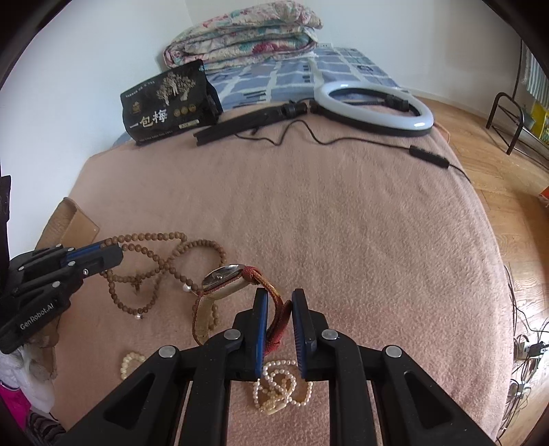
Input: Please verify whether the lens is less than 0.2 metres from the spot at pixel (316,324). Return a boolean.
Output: true
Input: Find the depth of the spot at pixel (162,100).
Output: 0.337 metres
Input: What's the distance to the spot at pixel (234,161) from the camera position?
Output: 0.299 metres
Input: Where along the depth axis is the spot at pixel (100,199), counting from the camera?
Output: 0.338 metres
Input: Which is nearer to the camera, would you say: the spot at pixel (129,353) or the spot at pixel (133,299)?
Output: the spot at pixel (129,353)
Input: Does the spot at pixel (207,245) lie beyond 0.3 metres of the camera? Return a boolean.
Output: false
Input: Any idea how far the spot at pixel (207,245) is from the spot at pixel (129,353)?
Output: 0.159 metres
